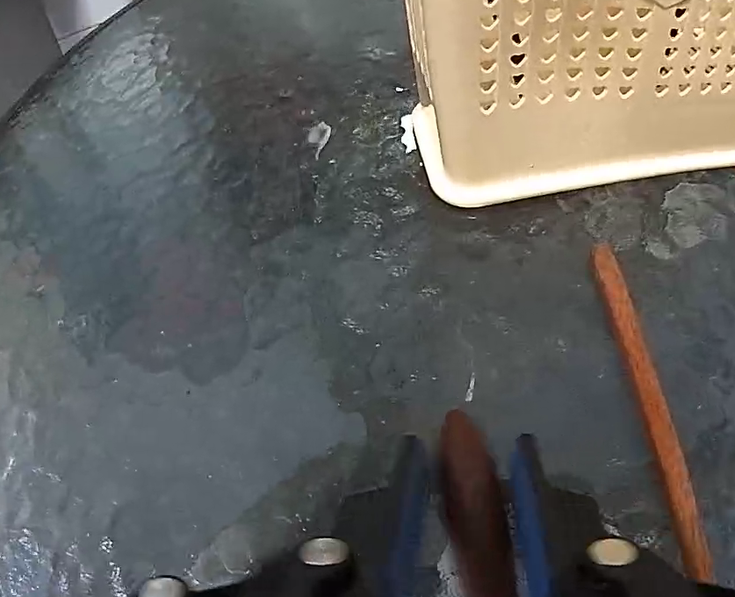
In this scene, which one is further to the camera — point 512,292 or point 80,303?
point 80,303

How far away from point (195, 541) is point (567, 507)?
0.097m

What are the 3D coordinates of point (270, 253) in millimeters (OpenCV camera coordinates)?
(-33, -15, 181)

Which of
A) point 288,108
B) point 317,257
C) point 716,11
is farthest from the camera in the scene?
point 288,108

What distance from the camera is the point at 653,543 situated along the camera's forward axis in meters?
0.106

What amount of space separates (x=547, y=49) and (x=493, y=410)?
0.099 meters

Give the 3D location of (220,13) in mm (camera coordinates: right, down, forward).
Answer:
(-107, -189, 320)

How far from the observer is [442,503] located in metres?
0.120

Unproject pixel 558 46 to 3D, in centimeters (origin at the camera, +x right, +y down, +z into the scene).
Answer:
(4.9, -6.9, 12.8)

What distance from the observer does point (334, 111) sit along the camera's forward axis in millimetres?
224

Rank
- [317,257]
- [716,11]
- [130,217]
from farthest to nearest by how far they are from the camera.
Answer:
[130,217] > [317,257] > [716,11]

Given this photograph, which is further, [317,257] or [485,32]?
[317,257]

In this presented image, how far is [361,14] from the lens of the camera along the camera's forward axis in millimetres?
279

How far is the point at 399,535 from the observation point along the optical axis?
8.5 cm

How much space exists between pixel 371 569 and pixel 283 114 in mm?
199

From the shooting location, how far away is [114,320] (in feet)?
0.584

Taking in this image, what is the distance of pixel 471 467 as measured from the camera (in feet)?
0.382

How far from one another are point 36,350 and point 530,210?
189mm

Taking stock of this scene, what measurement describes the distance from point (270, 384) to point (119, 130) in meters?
0.183

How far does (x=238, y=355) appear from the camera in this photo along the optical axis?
16.0cm

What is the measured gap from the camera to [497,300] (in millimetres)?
155

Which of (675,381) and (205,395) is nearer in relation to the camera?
(675,381)

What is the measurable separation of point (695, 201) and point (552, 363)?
0.087 metres
